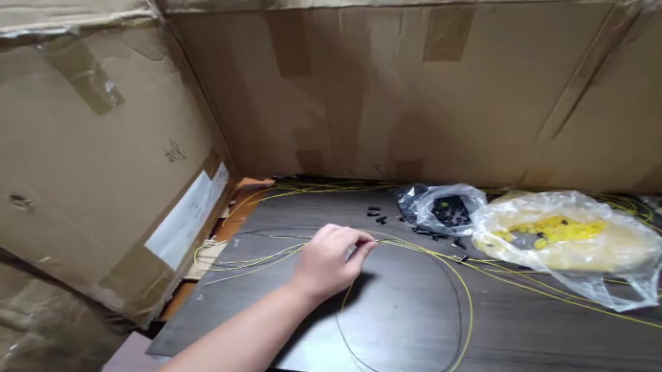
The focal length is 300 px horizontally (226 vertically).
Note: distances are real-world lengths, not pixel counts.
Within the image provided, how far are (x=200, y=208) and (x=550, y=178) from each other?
66.0cm

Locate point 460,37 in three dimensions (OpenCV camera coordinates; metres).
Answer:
(0.176, -0.263, 0.425)

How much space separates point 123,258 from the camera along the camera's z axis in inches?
14.27

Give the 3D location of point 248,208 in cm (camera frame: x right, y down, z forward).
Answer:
(-17.1, 6.5, 63.6)

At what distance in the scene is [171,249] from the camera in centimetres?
44.9

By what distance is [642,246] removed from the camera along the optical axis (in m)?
0.412

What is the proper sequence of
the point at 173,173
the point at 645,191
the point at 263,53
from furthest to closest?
1. the point at 645,191
2. the point at 263,53
3. the point at 173,173

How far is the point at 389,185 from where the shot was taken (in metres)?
0.657

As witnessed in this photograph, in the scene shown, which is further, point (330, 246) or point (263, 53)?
point (263, 53)

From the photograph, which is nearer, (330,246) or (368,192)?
(330,246)

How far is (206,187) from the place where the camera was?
21.74 inches

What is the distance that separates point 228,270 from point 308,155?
353 mm

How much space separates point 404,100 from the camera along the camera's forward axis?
1.704ft

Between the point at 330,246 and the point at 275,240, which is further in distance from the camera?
the point at 275,240

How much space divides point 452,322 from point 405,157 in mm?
395

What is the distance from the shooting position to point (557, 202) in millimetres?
485

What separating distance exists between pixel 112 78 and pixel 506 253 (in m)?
0.588

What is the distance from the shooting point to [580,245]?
1.367 feet

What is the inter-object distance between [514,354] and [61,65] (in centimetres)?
60.6

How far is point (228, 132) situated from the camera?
645 mm

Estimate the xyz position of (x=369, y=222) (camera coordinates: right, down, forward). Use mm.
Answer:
(70, 89, 542)

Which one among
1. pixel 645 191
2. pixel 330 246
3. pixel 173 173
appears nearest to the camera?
pixel 330 246

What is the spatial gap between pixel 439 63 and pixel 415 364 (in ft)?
1.724
